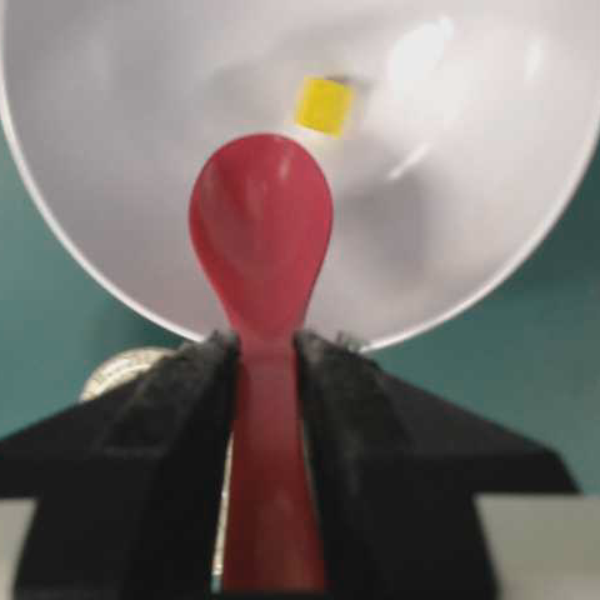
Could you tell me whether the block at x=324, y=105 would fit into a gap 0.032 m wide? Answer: Yes.
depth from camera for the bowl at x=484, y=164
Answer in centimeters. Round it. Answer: 22 cm.
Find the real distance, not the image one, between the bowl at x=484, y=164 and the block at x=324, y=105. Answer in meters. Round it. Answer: 0.05 m.
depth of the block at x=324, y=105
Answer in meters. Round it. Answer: 0.24 m.
